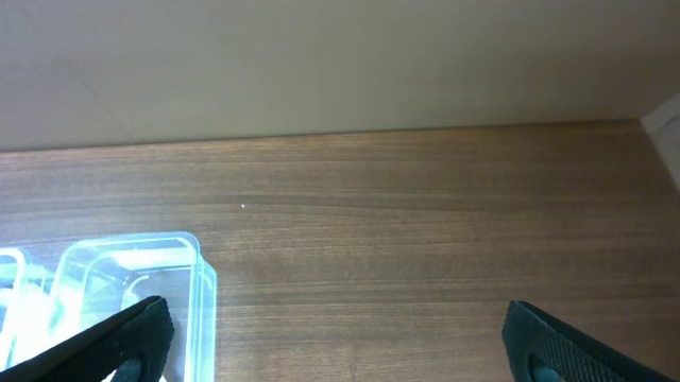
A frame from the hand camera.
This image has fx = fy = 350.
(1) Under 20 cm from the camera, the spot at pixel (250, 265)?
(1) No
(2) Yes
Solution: 1
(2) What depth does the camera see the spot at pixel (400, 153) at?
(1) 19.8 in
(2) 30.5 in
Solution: 1
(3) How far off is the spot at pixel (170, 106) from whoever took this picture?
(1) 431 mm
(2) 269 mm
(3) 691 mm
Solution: 1
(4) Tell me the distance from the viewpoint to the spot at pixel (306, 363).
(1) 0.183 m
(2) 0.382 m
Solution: 2
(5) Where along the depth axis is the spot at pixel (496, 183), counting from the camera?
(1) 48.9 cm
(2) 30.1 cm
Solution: 1
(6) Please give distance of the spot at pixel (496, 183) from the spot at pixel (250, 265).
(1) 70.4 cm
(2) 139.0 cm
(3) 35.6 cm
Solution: 3
